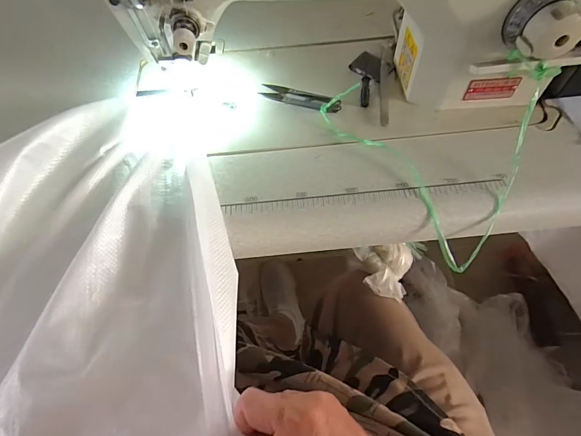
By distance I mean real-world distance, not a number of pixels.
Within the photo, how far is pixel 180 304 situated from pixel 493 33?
0.369m

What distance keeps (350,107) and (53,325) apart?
35.6 cm

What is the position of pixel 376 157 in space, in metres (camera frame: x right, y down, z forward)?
(0.090, -0.063, 0.385)

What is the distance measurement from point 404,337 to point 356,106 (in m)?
0.289

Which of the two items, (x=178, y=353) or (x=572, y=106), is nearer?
(x=178, y=353)

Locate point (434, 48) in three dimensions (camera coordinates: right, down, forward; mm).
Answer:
(141, -167, 363)

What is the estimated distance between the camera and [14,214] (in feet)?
1.093

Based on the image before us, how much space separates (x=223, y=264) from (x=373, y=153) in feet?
0.638

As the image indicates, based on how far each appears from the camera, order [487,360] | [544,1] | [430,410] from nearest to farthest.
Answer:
[544,1]
[430,410]
[487,360]

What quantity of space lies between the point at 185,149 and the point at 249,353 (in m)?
0.247

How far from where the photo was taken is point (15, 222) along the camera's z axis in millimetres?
332

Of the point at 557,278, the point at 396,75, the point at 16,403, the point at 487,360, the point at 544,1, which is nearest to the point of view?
the point at 16,403

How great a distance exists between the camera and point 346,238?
1.186 ft

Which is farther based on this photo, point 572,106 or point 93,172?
point 572,106

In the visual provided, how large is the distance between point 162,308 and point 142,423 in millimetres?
81

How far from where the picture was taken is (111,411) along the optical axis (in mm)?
265

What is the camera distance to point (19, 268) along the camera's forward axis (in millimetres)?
320

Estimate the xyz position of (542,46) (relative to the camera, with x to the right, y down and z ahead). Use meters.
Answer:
(0.218, -0.148, 0.320)

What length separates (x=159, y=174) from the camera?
14.17 inches

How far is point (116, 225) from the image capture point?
0.319 metres

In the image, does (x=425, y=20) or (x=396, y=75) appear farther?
(x=396, y=75)

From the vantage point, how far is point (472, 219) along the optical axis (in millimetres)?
357

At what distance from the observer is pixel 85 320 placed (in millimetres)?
285
